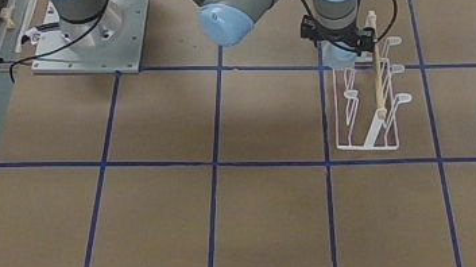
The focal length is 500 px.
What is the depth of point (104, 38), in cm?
118.0
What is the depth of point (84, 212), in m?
1.01
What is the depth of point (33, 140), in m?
1.09
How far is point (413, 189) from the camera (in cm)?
103.0
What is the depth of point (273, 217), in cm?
100.4
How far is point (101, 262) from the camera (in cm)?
96.4
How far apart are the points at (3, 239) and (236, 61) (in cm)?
61.4
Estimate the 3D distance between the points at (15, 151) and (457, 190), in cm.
94.2
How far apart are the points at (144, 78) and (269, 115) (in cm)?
30.8
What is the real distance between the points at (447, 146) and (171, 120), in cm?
60.6
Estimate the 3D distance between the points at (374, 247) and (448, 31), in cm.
57.1
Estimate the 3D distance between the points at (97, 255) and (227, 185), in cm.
28.5
